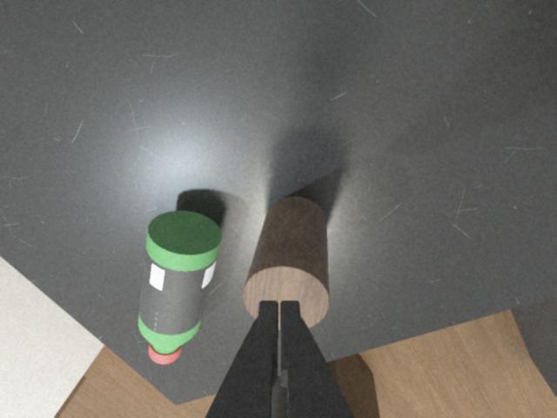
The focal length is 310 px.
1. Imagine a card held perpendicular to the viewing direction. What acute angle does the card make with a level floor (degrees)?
29
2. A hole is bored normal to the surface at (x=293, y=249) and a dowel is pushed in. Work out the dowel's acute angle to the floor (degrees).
0
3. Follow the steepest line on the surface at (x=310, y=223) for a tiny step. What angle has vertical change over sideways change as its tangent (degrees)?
90
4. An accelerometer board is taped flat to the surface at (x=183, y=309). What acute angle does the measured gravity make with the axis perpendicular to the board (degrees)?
33
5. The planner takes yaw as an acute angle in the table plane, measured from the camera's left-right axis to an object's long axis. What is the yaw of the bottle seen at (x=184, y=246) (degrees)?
73
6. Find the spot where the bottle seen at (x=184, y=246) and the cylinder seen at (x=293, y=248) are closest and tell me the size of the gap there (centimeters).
3.0
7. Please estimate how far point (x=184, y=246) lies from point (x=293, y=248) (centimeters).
8.4
